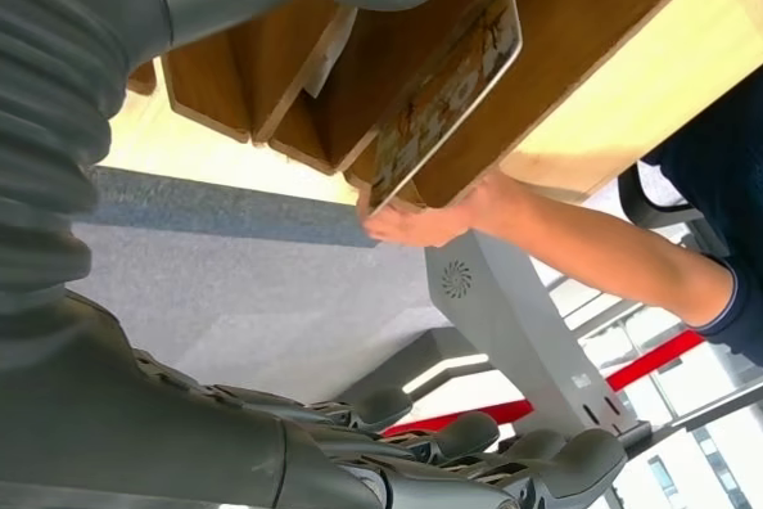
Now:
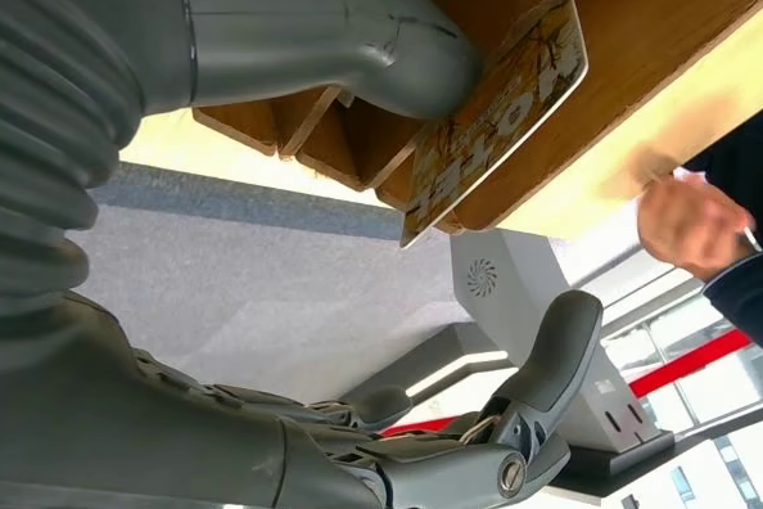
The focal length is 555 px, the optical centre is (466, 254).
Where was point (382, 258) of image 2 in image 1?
[356, 266]
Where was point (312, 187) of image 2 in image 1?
[285, 185]
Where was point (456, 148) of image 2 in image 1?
[415, 126]
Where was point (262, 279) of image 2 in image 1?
[236, 292]
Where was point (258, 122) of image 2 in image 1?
[232, 112]
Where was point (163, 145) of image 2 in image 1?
[137, 145]
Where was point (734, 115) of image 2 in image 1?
[687, 109]
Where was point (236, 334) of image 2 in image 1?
[212, 349]
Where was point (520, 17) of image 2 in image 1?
[467, 7]
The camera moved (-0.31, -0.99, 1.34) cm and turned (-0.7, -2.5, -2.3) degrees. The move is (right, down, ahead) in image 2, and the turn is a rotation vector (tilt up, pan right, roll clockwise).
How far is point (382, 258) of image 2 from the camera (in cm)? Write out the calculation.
Same point in image 1: (356, 266)
Lens distortion: small
With the camera's turn undone = (356, 266) rotated by (0.7, 2.5, 2.3) degrees = (381, 255)
Disparity in y = 255 - 258 = -3 px, too small to triangulate
Depth by eye: about 215.2 cm
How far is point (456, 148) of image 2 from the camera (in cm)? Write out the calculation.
Same point in image 1: (415, 126)
Lens distortion: small
With the camera's turn undone = (415, 126) rotated by (0.7, 2.5, 2.3) degrees = (445, 118)
Disparity in y = 118 - 148 = -30 px
Pixels from centre = 118 - 254 = -136 px
Depth = (focal length * move down - pixels from centre * move ahead) / disparity = (555 * (-0.99) - (-136) * 1.34) / (-30) = (-549.45 - (-182.24)) / (-30) = -367.21 / (-30) = 12.2 cm
